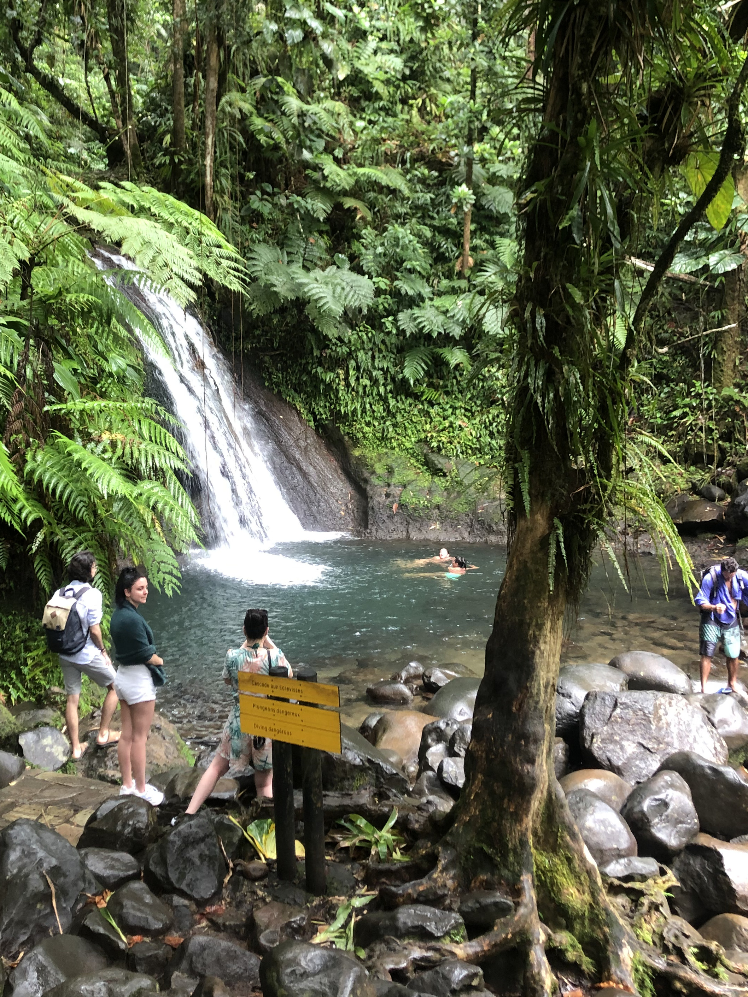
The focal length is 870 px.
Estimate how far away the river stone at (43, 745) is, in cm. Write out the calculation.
Edges: (18, 744), (69, 744)
Real size ≈ 31.1 cm
Size in pixels = 69 - 18 = 51 px
Distance from the camera = focal length × real size / size in pixels = 870 × 31.1 / 51 = 530.5 cm
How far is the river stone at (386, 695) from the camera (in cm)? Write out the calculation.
Edges: (365, 690), (413, 696)
Real size ≈ 39.8 cm
Size in pixels = √((413 - 365)² + (696 - 690)²) = 48 px
Distance from the camera = focal length × real size / size in pixels = 870 × 39.8 / 48 = 721.4 cm
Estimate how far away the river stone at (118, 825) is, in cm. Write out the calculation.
Edges: (83, 828), (158, 828)
Real size ≈ 33.6 cm
Size in pixels = 158 - 83 = 75 px
Distance from the camera = focal length × real size / size in pixels = 870 × 33.6 / 75 = 389.8 cm
